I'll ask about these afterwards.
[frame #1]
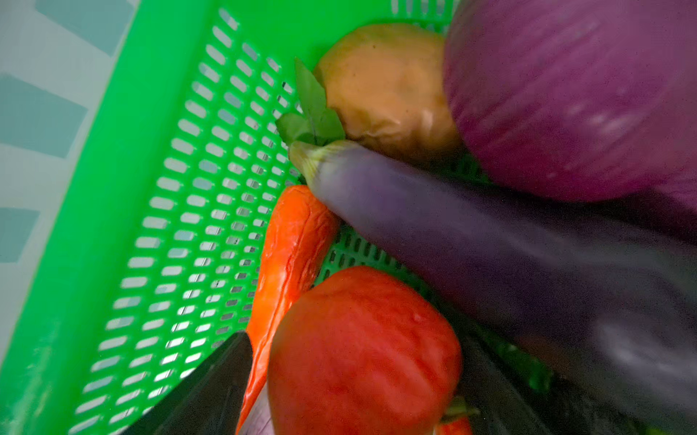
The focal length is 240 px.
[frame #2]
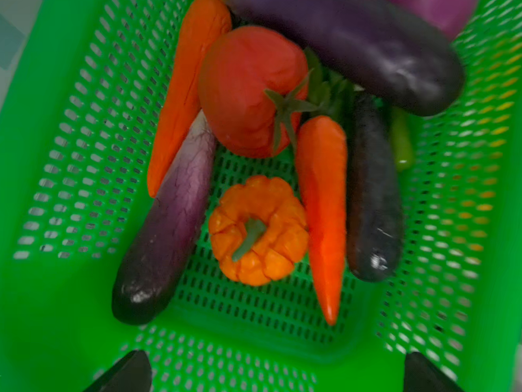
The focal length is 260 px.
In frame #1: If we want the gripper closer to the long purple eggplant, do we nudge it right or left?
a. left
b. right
b
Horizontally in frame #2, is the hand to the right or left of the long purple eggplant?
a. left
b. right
b
